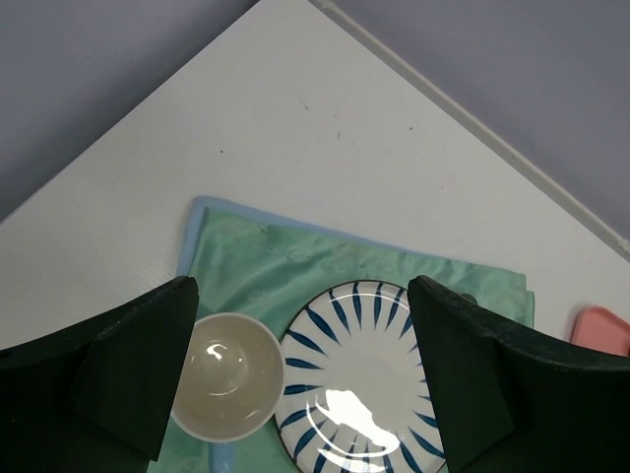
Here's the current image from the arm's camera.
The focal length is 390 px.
Comparing how far the spot at (323, 397) and the spot at (298, 140) are from the camera, the farther is the spot at (298, 140).
From the viewpoint of this photo, the spot at (86, 143) is 41 cm away.
The spot at (434, 93) sits 53 cm from the camera.
The distance from the camera to the spot at (43, 131) comes out to 36 cm.
Between the spot at (595, 26) and the spot at (101, 421), the one lying at greater depth is the spot at (595, 26).
The Euclidean distance from the spot at (434, 93) to the spot at (86, 143) measures 44 cm.
